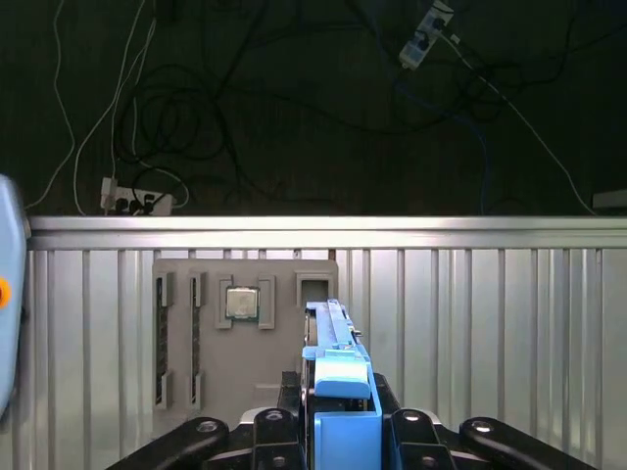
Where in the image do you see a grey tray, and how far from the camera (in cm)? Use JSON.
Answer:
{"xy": [196, 332], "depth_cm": 42.4}

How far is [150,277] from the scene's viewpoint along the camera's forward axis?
1.442 ft

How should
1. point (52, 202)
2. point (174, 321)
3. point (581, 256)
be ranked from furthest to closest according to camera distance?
point (52, 202) → point (581, 256) → point (174, 321)

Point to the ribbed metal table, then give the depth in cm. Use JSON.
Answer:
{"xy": [489, 322], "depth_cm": 45.5}

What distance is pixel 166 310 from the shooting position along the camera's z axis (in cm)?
42.6

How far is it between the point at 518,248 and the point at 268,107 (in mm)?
1018

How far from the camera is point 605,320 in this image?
461 millimetres

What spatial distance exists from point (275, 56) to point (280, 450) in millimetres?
1362

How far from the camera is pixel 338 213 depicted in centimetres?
129.7

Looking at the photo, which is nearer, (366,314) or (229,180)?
(366,314)

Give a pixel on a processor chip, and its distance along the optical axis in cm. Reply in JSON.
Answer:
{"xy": [242, 303], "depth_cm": 42.2}

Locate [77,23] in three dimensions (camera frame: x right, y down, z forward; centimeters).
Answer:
(-78.0, -71.6, 126.8)

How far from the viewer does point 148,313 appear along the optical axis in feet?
1.443

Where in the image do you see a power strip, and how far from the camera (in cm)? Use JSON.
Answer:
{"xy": [137, 202], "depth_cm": 125.2}

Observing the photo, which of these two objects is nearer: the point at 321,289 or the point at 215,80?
the point at 321,289

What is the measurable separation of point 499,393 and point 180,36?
53.35 inches

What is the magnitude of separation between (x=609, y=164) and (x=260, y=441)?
1.645 m

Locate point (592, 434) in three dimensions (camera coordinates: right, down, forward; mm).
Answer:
(335, 233, 460)

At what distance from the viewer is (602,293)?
46.1cm

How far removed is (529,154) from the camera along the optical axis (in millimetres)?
1320

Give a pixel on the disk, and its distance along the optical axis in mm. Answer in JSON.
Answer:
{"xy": [331, 332], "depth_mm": 175}

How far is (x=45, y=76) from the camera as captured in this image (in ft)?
4.152
